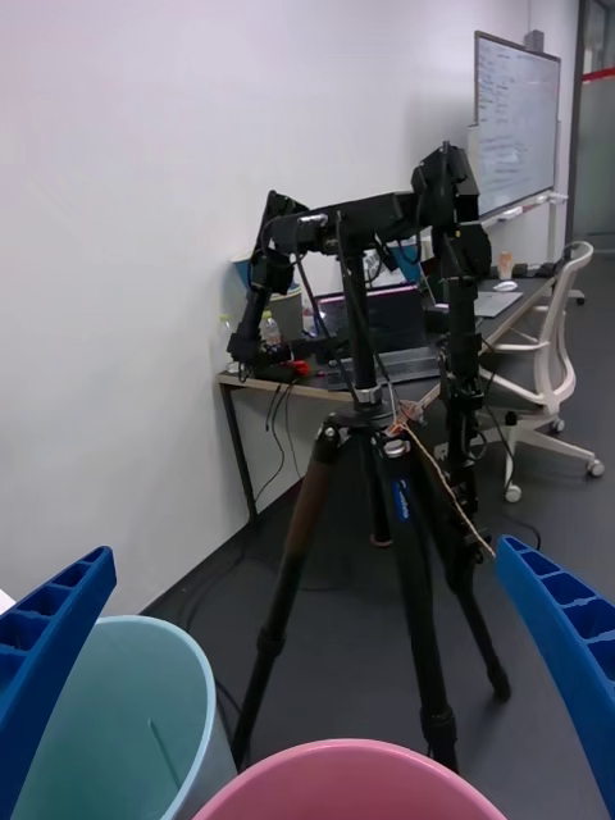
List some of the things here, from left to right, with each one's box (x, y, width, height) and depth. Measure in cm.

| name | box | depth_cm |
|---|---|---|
| light blue cup | [13, 616, 223, 204] | 37.5 |
| pink cup | [195, 739, 310, 81] | 24.2 |
| clear plastic bottle | [217, 314, 23, 60] | 182.1 |
| black tripod | [232, 252, 278, 519] | 70.8 |
| clear plastic bottle | [260, 310, 22, 37] | 182.0 |
| laptop | [316, 284, 123, 107] | 169.6 |
| laptop | [474, 291, 49, 28] | 209.0 |
| whiteboard | [475, 32, 85, 183] | 306.7 |
| white office chair | [480, 242, 125, 260] | 199.2 |
| white computer mouse | [493, 279, 25, 13] | 231.3 |

